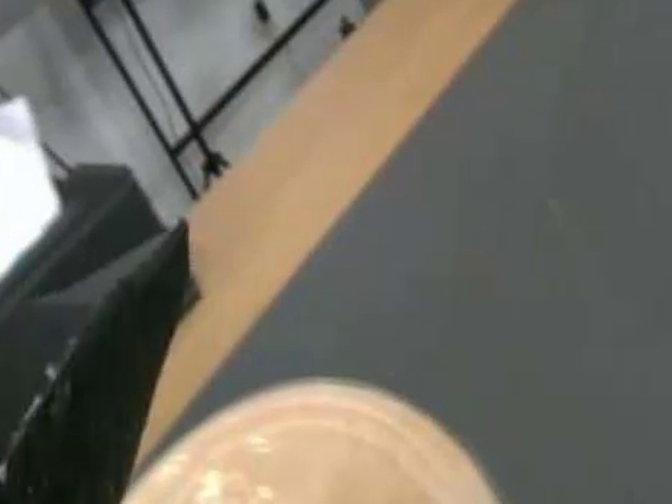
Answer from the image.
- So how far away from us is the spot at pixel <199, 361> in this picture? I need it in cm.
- 49.7 centimeters
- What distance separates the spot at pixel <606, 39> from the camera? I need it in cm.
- 46.9 centimeters
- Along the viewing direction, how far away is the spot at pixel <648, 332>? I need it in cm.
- 29.2 centimeters
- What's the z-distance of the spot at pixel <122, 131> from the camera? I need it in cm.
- 289.0 centimeters
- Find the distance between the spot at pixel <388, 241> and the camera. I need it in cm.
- 45.8 centimeters
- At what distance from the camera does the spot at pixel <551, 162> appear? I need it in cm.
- 41.2 centimeters
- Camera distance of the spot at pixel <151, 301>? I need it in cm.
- 11.6 centimeters
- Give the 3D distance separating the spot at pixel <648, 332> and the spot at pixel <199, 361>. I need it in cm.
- 30.9 centimeters
